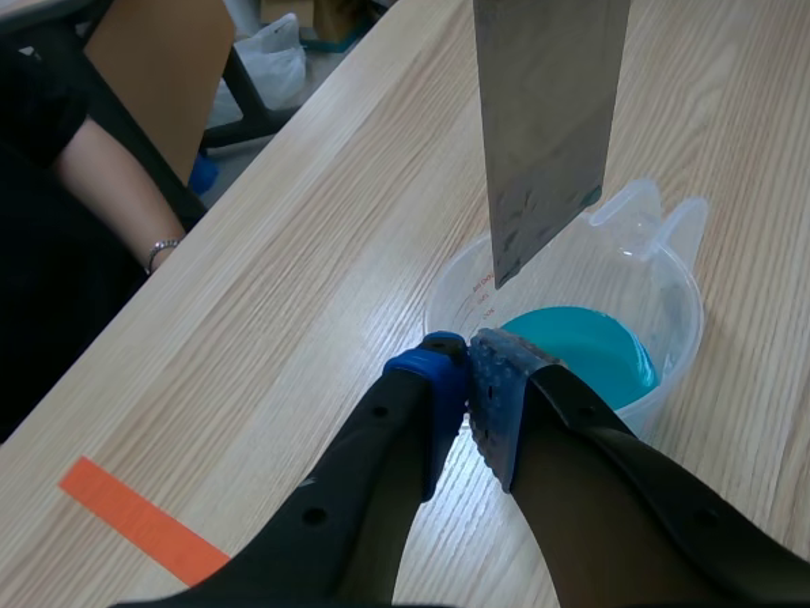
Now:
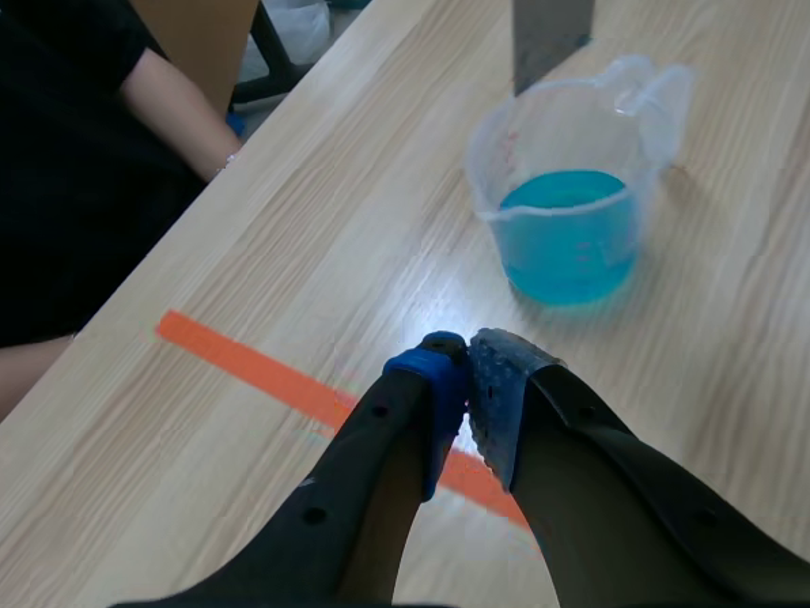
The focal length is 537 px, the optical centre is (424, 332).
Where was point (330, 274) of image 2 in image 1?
[274, 417]
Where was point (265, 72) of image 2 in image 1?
[239, 116]
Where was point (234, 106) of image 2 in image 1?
[207, 150]
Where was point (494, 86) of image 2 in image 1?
[469, 178]
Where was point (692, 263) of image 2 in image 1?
[717, 427]
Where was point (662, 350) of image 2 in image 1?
hidden
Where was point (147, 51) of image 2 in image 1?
[88, 120]
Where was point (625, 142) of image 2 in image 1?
[634, 287]
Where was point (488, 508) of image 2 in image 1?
out of view
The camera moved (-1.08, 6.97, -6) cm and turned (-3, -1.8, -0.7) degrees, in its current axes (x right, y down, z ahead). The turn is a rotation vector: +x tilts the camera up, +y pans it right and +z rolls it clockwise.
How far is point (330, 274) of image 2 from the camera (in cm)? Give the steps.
Match in image 1: (274, 417)
Lens distortion: small
Without the rotation = (274, 417) rotated by (3, 1.8, 0.7) degrees = (292, 386)
Shift in y = 386 - 274 = 112 px
Pixels from centre = 386 - 332 = 54 px
Depth = (focal length × move down - pixels from centre × move ahead) / shift = (537 × 6.97 - 54 × (-6)) / 112 = (3742.89 - (-324)) / 112 = 4066.89 / 112 = 36.3 cm
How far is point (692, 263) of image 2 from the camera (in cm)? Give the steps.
Match in image 1: (717, 427)
Lens distortion: small
Without the rotation = (717, 427) rotated by (3, 1.8, 0.7) degrees = (736, 403)
Shift in y = 403 - 263 = 140 px
Pixels from centre = 403 - 332 = 71 px
Depth = (focal length × move down - pixels from centre × move ahead) / shift = (537 × 6.97 - 71 × (-6)) / 140 = (3742.89 - (-426)) / 140 = 4168.89 / 140 = 29.8 cm
